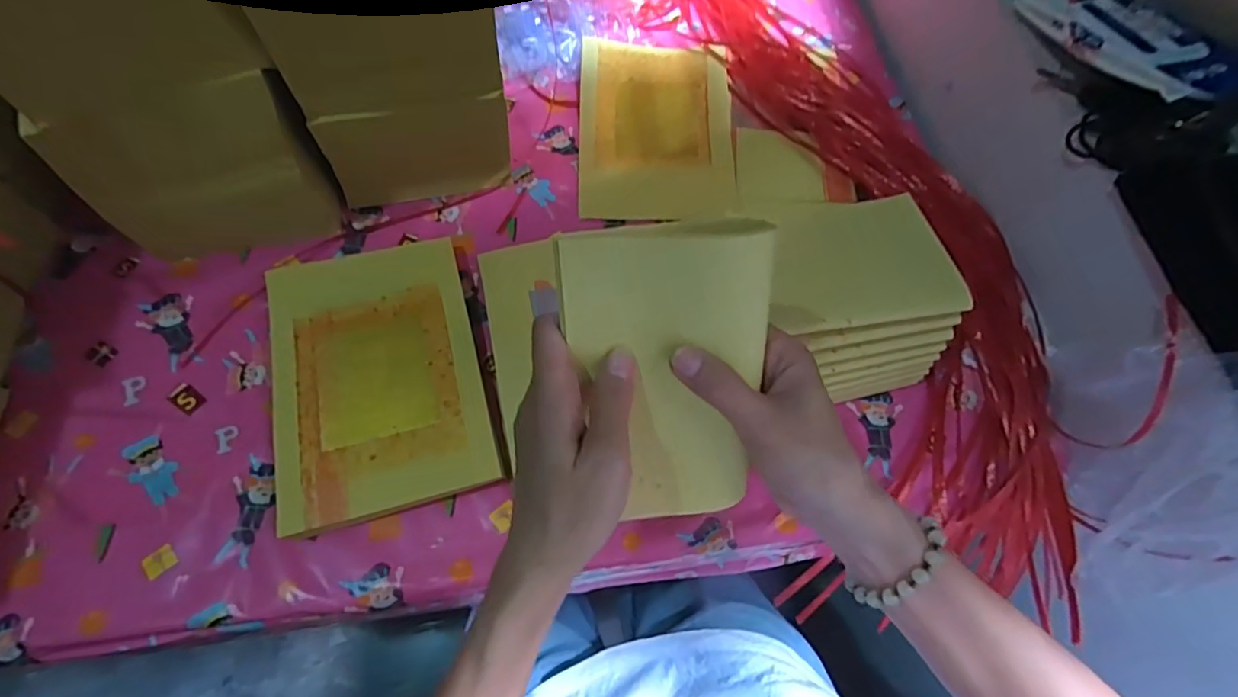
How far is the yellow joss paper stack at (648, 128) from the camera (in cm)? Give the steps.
Edge pixels: (657, 48), (657, 220)
Real size ≈ 18.3 cm
Apparent size = 220 − 48 = 172 px
Focal length ≈ 560 px
Distance from the camera = focal length × real size ÷ apparent size = 560 × 18.3 ÷ 172 = 59.6 cm
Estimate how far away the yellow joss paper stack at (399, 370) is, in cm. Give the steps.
Edge pixels: (343, 257), (394, 513)
Real size ≈ 21.5 cm
Apparent size = √((394 − 343)² + (513 − 257)²) = 261 px
Distance from the camera = focal length × real size ÷ apparent size = 560 × 21.5 ÷ 261 = 46.1 cm
